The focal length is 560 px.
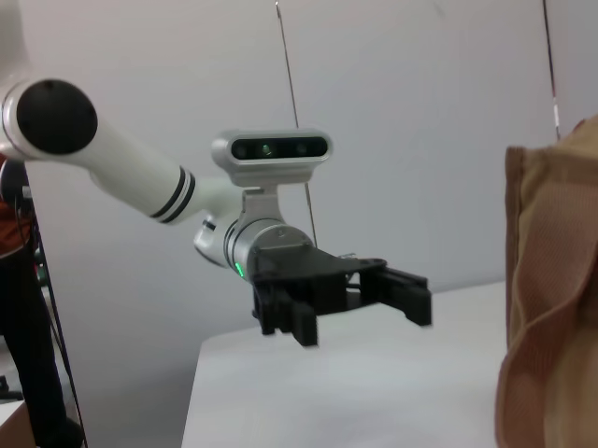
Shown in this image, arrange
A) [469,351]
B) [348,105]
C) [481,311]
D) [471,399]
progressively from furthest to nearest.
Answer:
[348,105] → [481,311] → [469,351] → [471,399]

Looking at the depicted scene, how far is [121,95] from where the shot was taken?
2.625 ft

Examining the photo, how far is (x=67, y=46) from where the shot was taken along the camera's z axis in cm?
78.2

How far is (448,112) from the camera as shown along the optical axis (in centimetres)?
87.6

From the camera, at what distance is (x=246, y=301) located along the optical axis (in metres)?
0.840

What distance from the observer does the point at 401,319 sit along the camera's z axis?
0.761m

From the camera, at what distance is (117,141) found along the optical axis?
1.544ft

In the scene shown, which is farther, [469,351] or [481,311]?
[481,311]

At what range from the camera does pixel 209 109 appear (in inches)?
32.31

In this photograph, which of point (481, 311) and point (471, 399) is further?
point (481, 311)

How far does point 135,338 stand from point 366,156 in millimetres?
433

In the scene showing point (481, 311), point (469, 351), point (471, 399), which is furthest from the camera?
point (481, 311)

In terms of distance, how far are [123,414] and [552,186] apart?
730 millimetres

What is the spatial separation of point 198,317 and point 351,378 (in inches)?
12.41

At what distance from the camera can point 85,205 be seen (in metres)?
0.792

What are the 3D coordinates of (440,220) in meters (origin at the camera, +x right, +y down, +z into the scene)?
(0.212, -0.007, 0.890)

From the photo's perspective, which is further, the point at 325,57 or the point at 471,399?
the point at 325,57

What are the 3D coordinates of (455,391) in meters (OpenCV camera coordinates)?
(0.139, 0.154, 0.527)

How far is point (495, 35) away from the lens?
34.35 inches

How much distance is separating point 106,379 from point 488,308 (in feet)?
1.777

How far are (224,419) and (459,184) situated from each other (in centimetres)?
53.6

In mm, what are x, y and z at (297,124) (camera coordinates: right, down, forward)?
(-11, -151, 844)

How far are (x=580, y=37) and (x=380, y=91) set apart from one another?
325 millimetres
